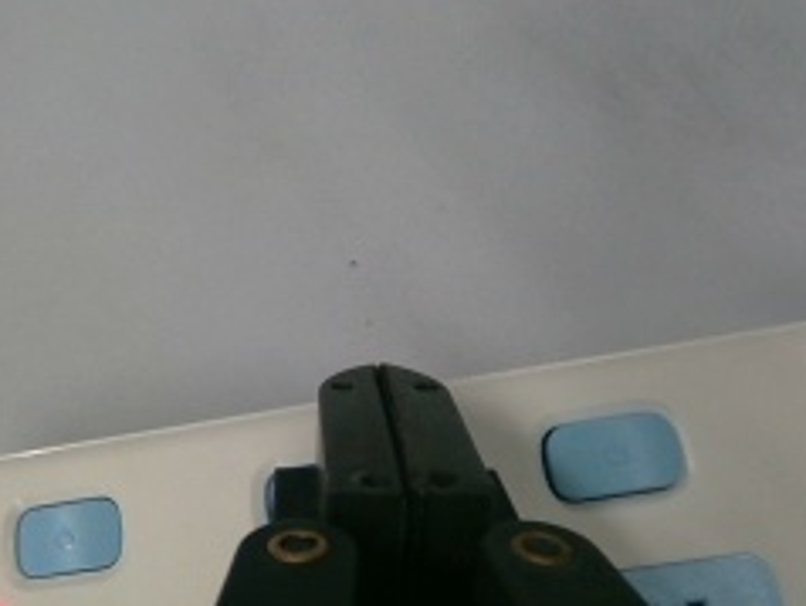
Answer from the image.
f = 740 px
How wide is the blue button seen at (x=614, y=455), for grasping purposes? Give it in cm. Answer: 1.2
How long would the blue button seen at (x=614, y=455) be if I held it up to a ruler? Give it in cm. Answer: 1.8
